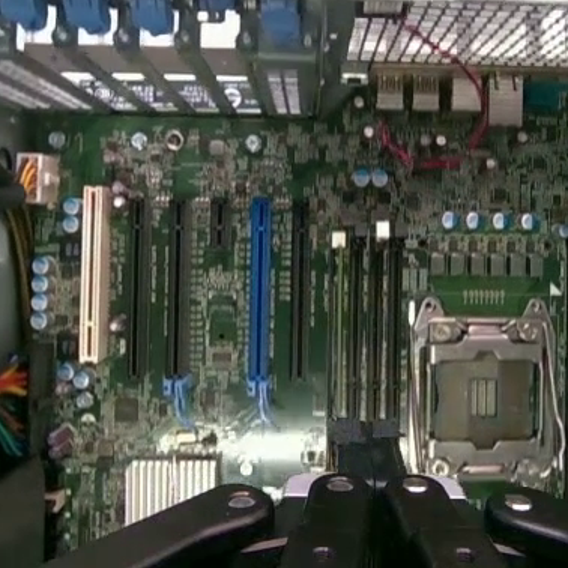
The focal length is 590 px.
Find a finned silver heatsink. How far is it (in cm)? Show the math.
Location: (169, 489)
Edge pixels: (126, 492), (220, 475)
Span in the image = √((220 − 126)² + (492 − 475)²) = 96 px
Physical span ≈ 4.7 cm
Depth = focal length × physical span ÷ span in the image = 590 × 4.7 ÷ 96 = 28.9 cm
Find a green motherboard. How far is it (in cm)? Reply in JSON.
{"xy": [218, 301], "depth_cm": 30.3}
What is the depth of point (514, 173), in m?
0.312
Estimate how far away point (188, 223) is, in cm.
29.7
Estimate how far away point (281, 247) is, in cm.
30.5
